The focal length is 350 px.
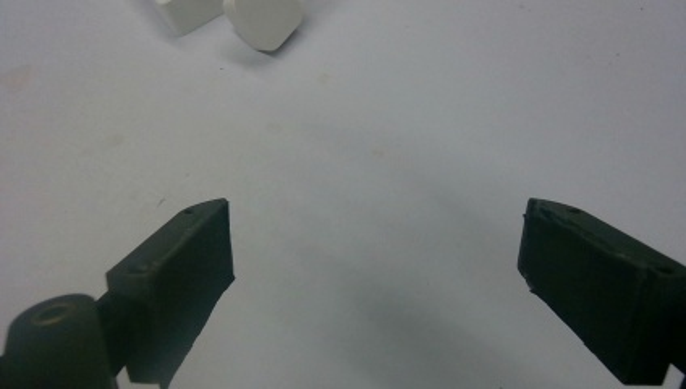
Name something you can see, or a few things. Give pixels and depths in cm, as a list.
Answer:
- plug (264, 20): 19.6 cm

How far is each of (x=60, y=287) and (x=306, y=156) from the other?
133 millimetres

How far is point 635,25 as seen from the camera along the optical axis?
21.1 cm

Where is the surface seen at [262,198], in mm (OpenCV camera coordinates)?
(-40, 2, 178)

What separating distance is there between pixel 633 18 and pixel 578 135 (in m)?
0.097

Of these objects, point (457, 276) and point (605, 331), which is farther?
point (457, 276)

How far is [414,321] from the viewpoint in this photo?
0.504 feet

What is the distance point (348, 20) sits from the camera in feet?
0.729

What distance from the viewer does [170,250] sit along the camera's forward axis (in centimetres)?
6.9

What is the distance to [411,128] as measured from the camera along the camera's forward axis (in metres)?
0.190

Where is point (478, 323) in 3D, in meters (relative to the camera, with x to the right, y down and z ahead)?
(0.059, 0.056, 0.152)

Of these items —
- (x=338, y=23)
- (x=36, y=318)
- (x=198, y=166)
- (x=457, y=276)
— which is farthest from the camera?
(x=338, y=23)

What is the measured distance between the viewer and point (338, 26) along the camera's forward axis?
220 millimetres

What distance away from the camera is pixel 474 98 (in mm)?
196

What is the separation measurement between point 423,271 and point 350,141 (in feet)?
0.251

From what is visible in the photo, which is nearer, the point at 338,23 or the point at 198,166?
the point at 198,166

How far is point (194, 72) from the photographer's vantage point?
0.692 feet

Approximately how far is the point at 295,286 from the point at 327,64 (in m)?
0.129
